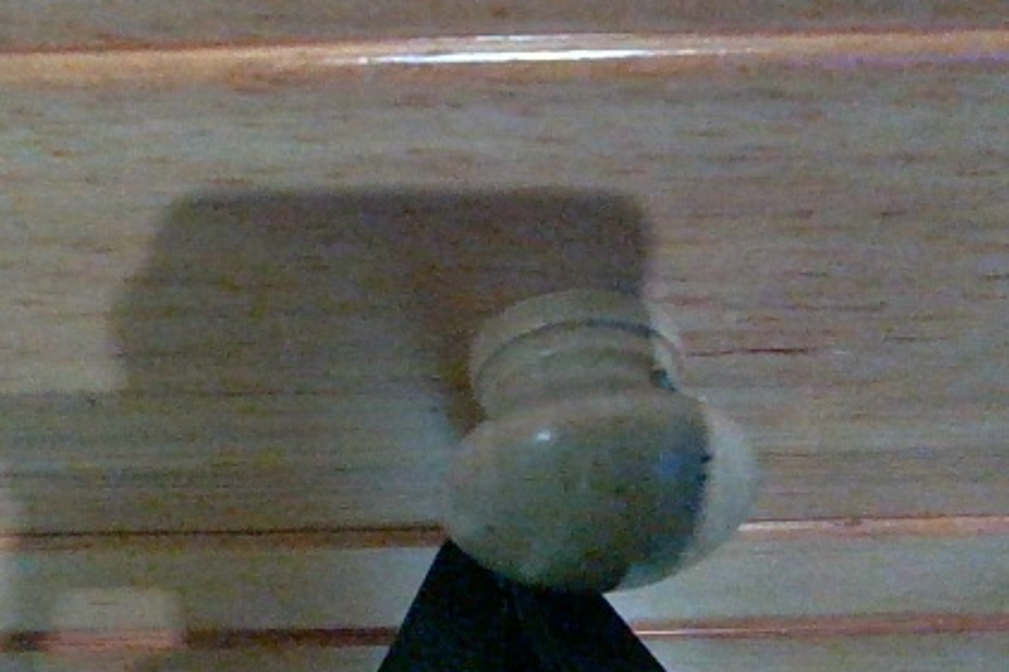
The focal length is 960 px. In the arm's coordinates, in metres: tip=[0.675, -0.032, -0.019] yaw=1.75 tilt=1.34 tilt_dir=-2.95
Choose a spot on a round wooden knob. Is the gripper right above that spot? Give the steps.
Round wooden knob: pixel (598, 467)
Where the gripper would land: (484, 525)
Offset right in the picture ≈ 0.007 m
Offset up in the picture ≈ -0.014 m (as if seen from straight overhead; perspective puts the point's pixel above the landing spot)
Picture right, in the arm's axes = (cos(yaw), sin(yaw)) = (cos(1.75), sin(1.75)) = (-0.178, 0.984)
Picture up, in the arm's axes = (-sin(yaw), cos(yaw)) = (-0.984, -0.178)
Move = offset right · picture right + offset up · picture up = 0.007 · (-0.178, 0.984) + (-0.014) · (-0.984, -0.178) = (0.013, 0.009) m
Goal = tip + move = (0.675, -0.032) + (0.013, 0.009) = (0.688, -0.023) m
Distance to move = √(0.013² + 0.009²) = 0.016 m
Lined up (within 0.02 m)? 0.016 < 0.02, so yes
